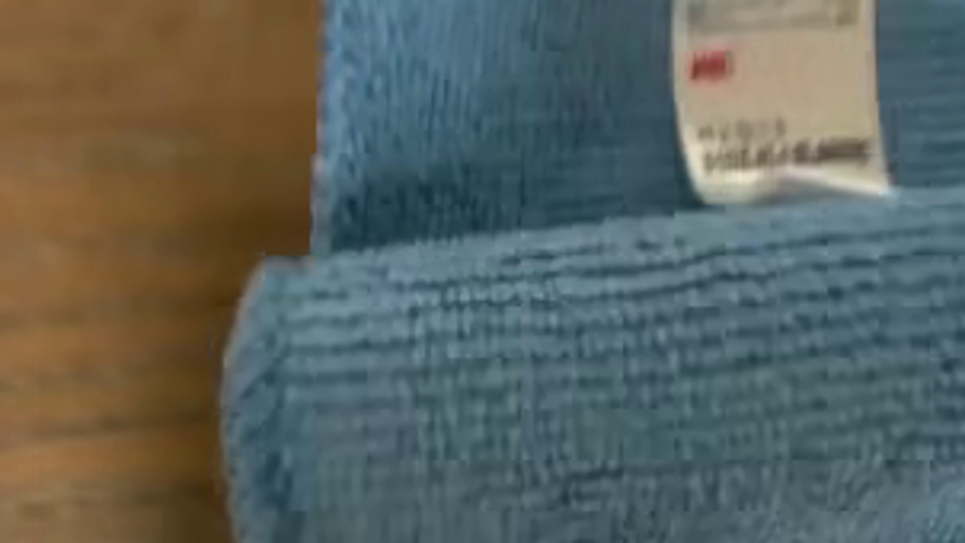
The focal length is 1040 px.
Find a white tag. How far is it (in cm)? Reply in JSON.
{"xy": [781, 62], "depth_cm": 9.5}
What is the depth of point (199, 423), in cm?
9.7
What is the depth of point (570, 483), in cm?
8.3
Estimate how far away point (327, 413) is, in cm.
8.4
